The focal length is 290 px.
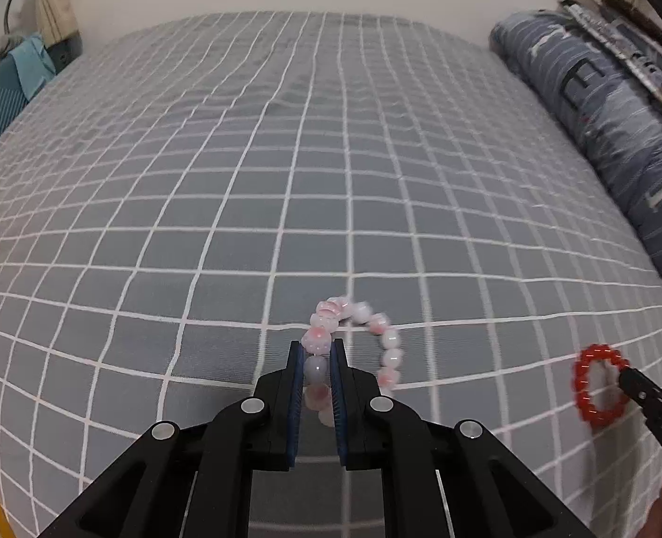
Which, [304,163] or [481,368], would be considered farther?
[304,163]

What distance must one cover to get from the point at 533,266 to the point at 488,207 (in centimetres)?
7.5

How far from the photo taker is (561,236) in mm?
248

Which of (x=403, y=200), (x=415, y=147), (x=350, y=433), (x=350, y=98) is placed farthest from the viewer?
(x=350, y=98)

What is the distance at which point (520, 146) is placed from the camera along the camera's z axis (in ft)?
1.196

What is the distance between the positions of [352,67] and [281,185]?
0.376 metres

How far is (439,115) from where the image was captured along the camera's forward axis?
37.0 cm

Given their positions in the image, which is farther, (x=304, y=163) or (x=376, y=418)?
(x=304, y=163)

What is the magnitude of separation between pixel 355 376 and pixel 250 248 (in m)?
0.126

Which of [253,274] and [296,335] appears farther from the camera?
[253,274]

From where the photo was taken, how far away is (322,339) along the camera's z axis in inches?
4.62

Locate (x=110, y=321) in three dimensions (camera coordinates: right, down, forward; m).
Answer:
(-0.139, 0.032, 0.142)

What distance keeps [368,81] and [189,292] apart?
436 millimetres

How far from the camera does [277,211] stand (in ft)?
0.694

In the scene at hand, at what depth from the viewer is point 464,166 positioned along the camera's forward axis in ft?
0.965

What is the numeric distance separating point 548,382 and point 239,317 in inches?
8.42

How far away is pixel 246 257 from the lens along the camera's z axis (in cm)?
18.4

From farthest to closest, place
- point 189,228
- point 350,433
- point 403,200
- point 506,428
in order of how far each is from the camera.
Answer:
point 403,200 → point 189,228 → point 506,428 → point 350,433

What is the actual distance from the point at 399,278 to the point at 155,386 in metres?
0.163

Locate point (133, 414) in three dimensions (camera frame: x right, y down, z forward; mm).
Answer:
(-105, 77, 114)

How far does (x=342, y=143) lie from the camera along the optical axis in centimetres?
28.0

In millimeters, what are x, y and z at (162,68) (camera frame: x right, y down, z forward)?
(-337, -421, 414)

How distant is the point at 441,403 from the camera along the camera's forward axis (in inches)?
5.52
